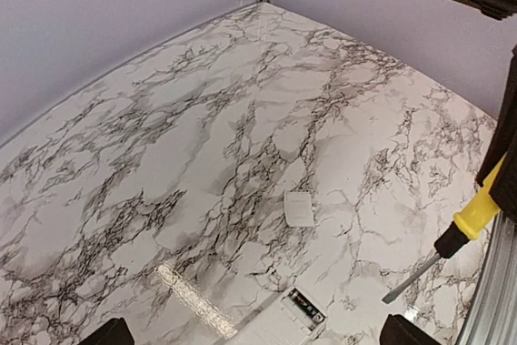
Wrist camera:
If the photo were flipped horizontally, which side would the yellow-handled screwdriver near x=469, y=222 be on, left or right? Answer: left
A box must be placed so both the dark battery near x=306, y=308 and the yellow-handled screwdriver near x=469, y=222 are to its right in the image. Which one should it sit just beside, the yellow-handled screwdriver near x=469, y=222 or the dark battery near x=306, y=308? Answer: the dark battery
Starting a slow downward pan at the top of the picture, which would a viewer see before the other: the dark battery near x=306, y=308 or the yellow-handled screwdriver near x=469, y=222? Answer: the yellow-handled screwdriver
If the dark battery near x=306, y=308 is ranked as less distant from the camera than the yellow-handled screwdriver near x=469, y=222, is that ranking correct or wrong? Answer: wrong
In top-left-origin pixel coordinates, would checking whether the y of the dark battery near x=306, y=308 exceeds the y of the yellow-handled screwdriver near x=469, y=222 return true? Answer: yes
